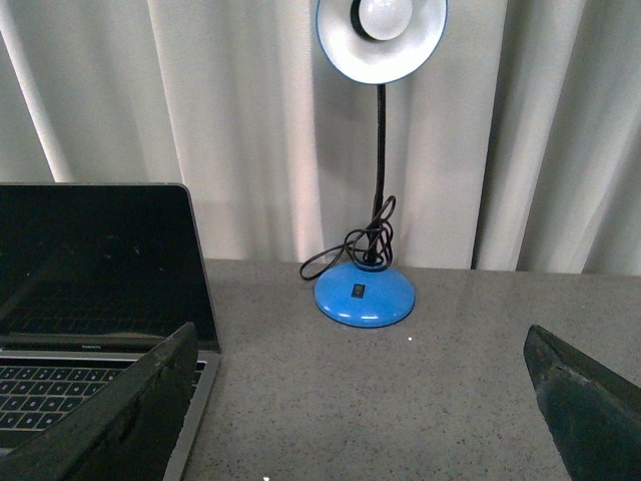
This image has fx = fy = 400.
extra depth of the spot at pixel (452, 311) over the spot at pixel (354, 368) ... 88 millimeters
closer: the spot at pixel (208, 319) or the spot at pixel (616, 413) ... The spot at pixel (616, 413)
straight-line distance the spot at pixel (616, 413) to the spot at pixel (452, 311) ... 486 millimeters
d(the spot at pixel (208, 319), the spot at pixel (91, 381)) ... 144 millimeters
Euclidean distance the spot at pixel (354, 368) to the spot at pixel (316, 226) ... 229 millimeters
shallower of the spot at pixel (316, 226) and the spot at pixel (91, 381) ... The spot at pixel (91, 381)
